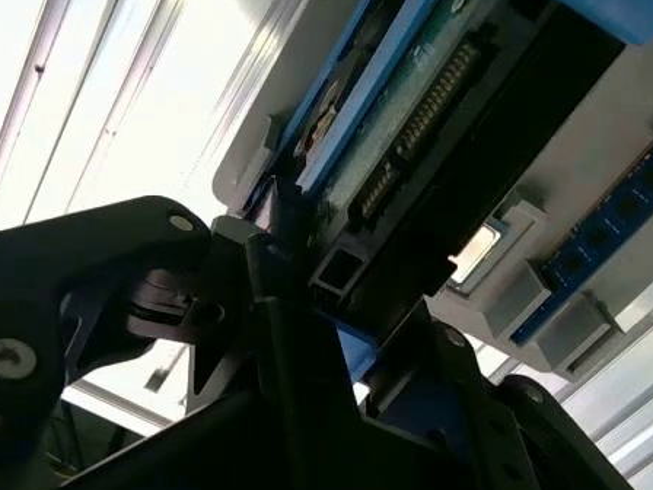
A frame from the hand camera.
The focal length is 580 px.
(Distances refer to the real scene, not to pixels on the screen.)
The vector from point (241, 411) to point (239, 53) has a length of 19.8cm.
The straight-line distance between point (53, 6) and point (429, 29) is 18.4cm.
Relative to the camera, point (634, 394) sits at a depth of 33.4cm.
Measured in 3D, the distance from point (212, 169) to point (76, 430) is 134.1cm.
